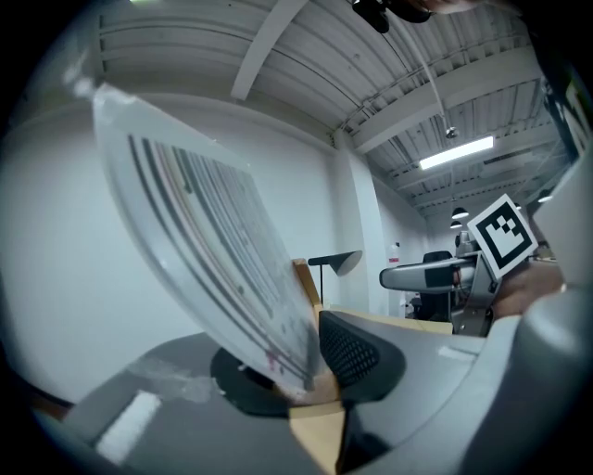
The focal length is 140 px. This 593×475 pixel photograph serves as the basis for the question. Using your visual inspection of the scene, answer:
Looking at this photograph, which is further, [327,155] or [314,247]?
[327,155]

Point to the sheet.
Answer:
(213, 260)

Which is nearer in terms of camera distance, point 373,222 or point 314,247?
point 314,247

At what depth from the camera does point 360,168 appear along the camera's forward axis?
150.2 cm

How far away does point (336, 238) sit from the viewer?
1406 millimetres

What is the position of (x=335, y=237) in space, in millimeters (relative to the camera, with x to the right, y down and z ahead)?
(378, -19, 1404)

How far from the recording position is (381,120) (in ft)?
3.847

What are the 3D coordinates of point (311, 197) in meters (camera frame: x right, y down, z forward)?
(0.123, -0.408, 1.302)

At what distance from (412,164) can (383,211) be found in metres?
1.155

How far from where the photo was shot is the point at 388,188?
2296 mm

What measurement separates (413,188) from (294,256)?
3.489 metres

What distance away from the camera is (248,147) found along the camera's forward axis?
1.008 metres

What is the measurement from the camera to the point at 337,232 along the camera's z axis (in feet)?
4.686

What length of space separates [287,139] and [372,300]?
1809 mm

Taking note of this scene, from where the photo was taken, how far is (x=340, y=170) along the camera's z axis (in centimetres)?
147.8

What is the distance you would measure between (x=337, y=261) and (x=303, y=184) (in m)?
0.931

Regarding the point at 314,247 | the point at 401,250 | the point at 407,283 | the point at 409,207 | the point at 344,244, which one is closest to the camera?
the point at 407,283

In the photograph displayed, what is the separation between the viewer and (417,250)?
3066mm
